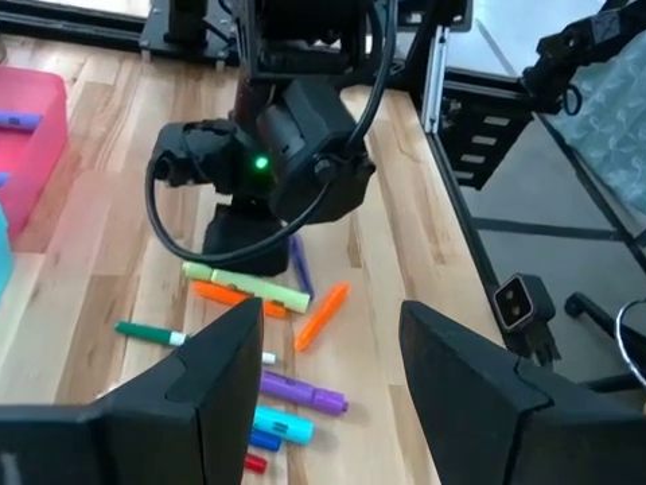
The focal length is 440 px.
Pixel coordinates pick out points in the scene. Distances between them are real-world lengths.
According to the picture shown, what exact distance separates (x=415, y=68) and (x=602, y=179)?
6.704ft

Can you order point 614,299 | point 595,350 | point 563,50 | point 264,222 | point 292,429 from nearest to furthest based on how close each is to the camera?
point 292,429 → point 264,222 → point 563,50 → point 595,350 → point 614,299

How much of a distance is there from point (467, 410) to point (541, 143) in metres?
2.669

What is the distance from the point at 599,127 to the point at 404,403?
243.2 centimetres

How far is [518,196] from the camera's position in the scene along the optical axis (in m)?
2.052

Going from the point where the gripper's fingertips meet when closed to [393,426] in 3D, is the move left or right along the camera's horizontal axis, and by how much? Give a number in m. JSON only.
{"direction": "right", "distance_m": 0.054}

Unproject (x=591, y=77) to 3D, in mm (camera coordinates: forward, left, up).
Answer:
(2322, -1386, 853)

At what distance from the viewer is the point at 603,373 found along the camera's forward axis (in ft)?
4.922

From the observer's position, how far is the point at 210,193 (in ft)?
1.593

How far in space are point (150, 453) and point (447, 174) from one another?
0.612m

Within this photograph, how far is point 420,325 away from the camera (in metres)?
0.093

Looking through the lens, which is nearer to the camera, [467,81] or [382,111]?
[382,111]

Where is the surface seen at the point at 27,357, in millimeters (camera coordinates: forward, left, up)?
(328, 233, -91)

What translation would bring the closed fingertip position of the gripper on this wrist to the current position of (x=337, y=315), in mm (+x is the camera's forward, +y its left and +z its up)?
(312, -9, -51)

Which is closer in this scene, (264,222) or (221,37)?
(264,222)

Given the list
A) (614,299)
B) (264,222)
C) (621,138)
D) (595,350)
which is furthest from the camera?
(621,138)

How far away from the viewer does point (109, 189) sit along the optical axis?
456 millimetres

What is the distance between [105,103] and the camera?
1.792ft

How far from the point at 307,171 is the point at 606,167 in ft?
8.131

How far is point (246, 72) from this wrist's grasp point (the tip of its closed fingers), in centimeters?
19.7

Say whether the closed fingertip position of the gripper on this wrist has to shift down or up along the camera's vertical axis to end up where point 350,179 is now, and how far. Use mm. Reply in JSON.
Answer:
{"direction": "up", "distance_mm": 57}

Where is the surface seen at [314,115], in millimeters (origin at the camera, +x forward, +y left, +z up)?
(249, 5, 72)

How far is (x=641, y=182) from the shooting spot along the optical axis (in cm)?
208.3

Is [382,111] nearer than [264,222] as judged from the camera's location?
No

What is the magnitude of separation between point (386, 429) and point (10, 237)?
1.228 feet

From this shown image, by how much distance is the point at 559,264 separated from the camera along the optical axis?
181.1 cm

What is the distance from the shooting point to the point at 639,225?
83.20 inches
